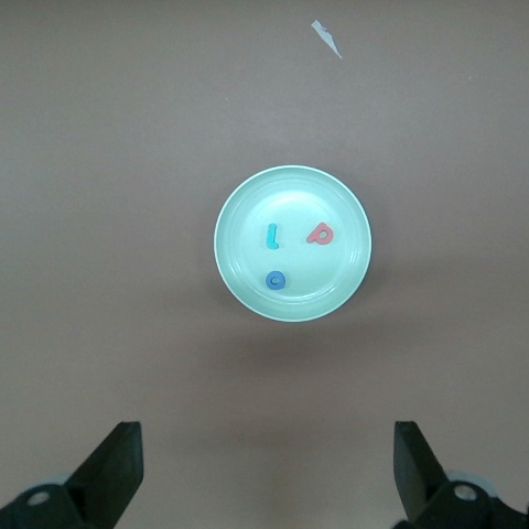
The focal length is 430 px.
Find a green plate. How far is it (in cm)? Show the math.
Position in the image: (291, 230)
Endpoints: (237, 188), (347, 298)
Size in the image = √((347 − 237)² + (298 − 188)²) = 156 px
True size ≈ 19.7 cm
Depth = focal length × true size ÷ size in the image = 430 × 19.7 ÷ 156 = 54.3 cm
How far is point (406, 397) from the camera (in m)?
0.597
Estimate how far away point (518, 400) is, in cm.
59.6
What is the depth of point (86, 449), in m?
0.619
